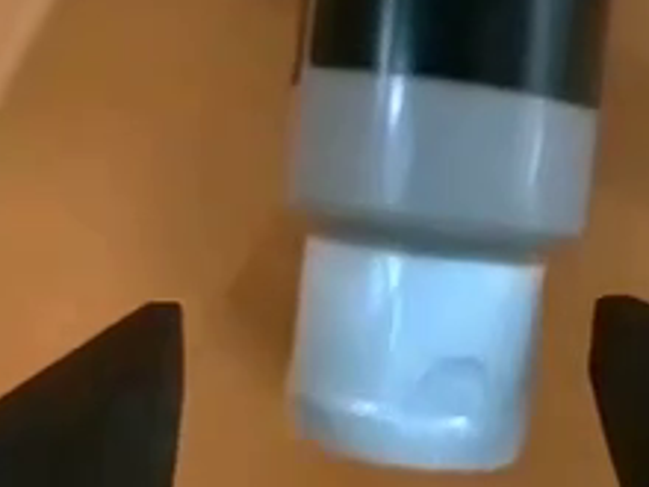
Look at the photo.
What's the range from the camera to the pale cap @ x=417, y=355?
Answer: 3.8 inches
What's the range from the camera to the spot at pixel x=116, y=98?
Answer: 5.2 inches
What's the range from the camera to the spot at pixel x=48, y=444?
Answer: 2.8 inches
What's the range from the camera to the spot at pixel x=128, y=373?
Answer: 3.4 inches
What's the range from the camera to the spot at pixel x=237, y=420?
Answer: 5.2 inches
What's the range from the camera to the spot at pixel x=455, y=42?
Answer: 3.7 inches
